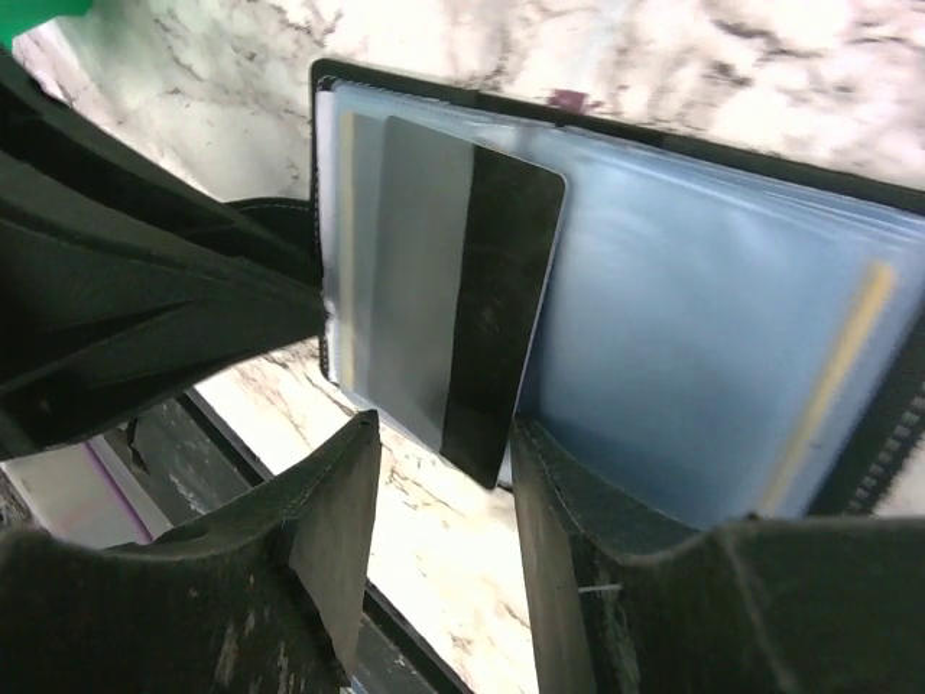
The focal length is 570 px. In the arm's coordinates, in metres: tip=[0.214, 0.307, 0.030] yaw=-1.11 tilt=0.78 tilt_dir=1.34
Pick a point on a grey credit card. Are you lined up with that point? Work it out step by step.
Grey credit card: pixel (419, 275)
Spot straight below the gripper: (465, 412)
Error right in the picture ≈ -0.013 m
Error up in the picture ≈ 0.037 m
Picture right, in the arm's axes = (cos(yaw), sin(yaw)) = (cos(-1.11), sin(-1.11)) = (0.445, -0.896)
Picture up, in the arm's axes = (-sin(yaw), cos(yaw)) = (0.896, 0.445)
Move = error right × picture right + error up × picture up = -0.013 × (0.445, -0.896) + 0.037 × (0.896, 0.445) = (0.027, 0.028) m
Target = tip + move = (0.214, 0.307) + (0.027, 0.028) = (0.241, 0.335) m
Distance to move = √(0.027² + 0.028²) = 0.039 m
Lined up (within 0.02 m)? 0.039 ≥ 0.02, so no
